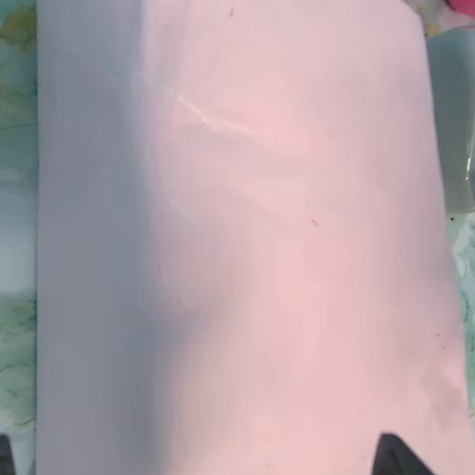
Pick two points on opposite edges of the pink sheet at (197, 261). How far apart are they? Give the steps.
Real size ~ 15.5 cm
Edge pixels: (38, 261), (451, 261)
Size in pixels = 451 - 38 = 413 px
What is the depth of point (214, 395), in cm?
12.5
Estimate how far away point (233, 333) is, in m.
0.132
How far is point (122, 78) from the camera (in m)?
0.136
